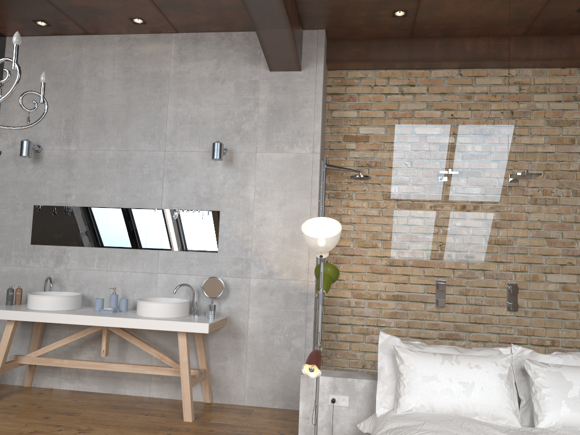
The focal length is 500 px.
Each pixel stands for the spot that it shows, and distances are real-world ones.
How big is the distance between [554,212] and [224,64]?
3.04 m

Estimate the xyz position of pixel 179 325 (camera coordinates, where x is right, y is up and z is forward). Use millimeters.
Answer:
(-865, -847, 3922)

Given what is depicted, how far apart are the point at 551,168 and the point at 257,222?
2366 mm

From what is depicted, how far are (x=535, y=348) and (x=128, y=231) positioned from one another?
348 cm

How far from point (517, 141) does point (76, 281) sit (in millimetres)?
3949

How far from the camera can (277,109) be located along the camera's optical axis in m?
4.54

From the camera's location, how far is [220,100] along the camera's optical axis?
462cm

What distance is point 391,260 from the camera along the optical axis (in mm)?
3671

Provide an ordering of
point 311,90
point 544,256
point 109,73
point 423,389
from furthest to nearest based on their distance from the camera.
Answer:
point 109,73
point 311,90
point 544,256
point 423,389

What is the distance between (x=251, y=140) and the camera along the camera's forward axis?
14.9 ft

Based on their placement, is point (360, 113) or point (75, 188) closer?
point (360, 113)

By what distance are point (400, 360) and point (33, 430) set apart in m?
2.62

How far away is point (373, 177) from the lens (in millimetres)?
3736

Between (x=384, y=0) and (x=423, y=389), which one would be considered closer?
(x=423, y=389)

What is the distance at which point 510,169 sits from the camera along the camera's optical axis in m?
3.60

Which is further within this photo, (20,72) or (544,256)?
(544,256)

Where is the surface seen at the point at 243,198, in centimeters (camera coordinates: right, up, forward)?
(-42, 17, 452)

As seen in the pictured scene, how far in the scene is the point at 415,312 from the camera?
11.9 feet

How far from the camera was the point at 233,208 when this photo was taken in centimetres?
453

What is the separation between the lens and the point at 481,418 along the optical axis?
2.91 metres

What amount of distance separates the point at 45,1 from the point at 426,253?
3745 mm

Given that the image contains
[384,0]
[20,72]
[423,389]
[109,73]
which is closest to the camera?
[20,72]

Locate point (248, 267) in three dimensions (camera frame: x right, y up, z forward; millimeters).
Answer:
(-365, -445, 4459)
